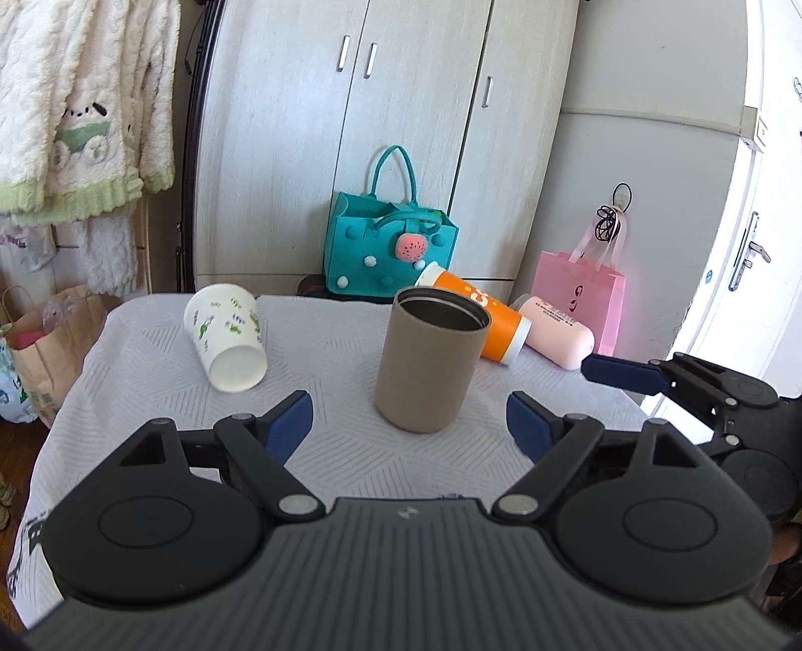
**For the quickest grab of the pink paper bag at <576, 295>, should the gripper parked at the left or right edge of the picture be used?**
Right

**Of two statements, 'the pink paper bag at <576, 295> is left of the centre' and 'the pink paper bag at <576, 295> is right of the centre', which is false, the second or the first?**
The first

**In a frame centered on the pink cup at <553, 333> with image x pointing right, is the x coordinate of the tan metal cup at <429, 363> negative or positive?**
Negative

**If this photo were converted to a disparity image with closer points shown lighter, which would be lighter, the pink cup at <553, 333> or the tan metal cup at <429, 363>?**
The tan metal cup

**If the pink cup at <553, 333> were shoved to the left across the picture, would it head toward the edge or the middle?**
The middle

